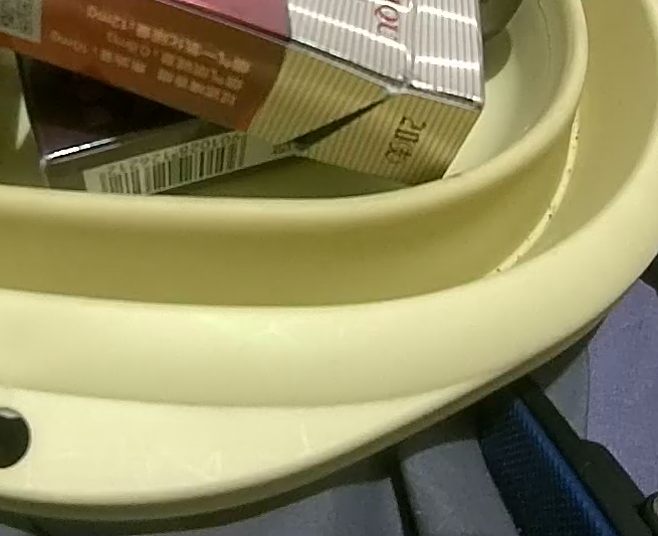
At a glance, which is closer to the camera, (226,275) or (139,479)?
(139,479)

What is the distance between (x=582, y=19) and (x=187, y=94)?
0.331ft

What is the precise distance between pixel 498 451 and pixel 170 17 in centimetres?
9.0

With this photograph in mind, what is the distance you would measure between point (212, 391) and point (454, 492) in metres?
0.062

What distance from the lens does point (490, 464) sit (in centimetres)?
10.9

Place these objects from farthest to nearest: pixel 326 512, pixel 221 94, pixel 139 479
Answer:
pixel 326 512, pixel 221 94, pixel 139 479

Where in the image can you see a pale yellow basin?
(181, 343)

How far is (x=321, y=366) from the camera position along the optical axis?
0.070 meters

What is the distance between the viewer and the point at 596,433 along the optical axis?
137mm

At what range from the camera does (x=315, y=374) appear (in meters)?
0.070

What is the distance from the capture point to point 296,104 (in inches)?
3.38

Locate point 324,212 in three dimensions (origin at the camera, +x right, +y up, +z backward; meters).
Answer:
(-0.001, 0.008, -0.084)

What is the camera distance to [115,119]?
0.313ft

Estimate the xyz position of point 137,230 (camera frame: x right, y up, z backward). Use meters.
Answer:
(-0.027, 0.005, -0.084)

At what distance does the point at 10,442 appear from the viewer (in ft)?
0.204

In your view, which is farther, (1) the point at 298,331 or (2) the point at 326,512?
(2) the point at 326,512

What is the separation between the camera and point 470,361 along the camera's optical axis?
7.6 cm

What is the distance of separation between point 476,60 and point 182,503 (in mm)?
79
